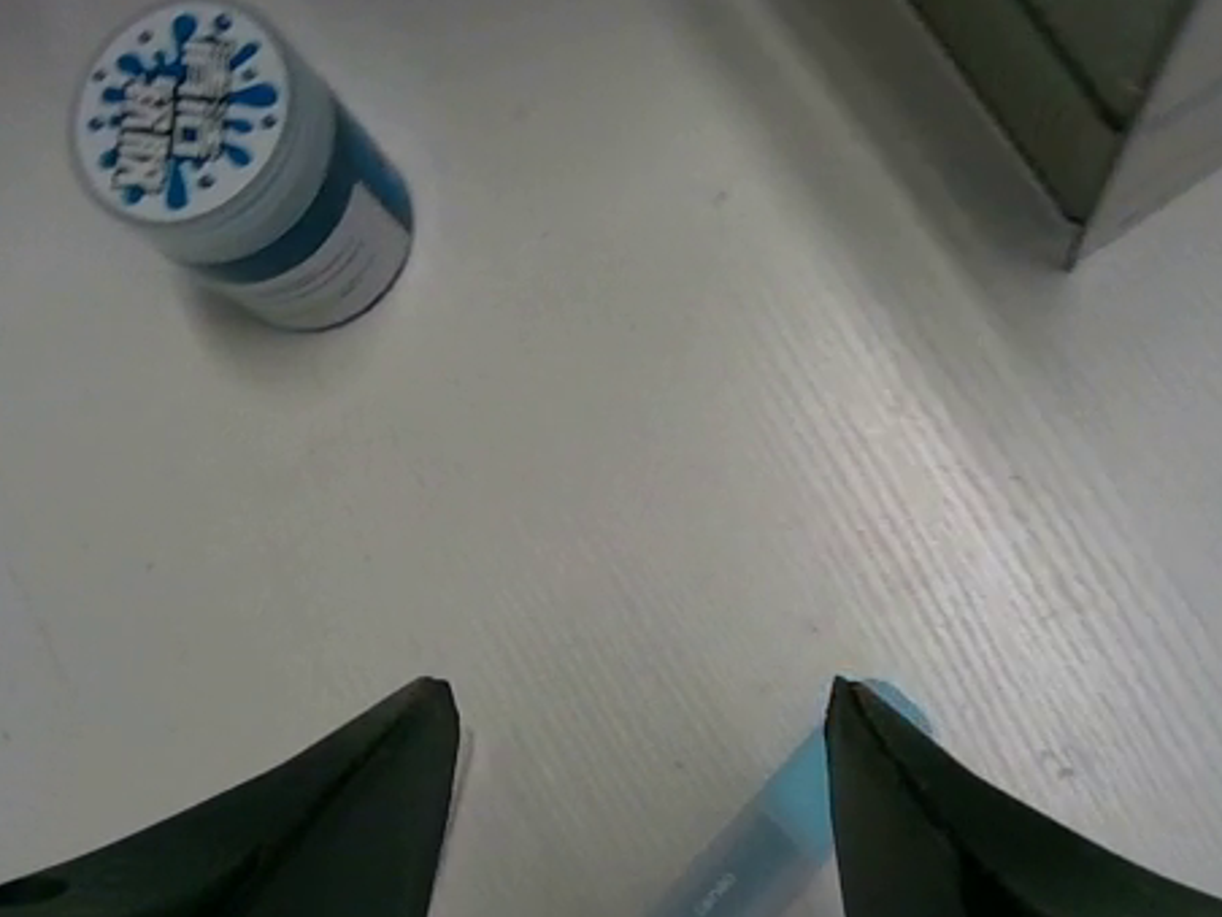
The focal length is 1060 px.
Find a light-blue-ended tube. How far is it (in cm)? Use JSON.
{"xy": [752, 872], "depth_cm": 27.5}
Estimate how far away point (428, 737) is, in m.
0.146
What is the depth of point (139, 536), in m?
0.329
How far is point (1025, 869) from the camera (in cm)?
8.5
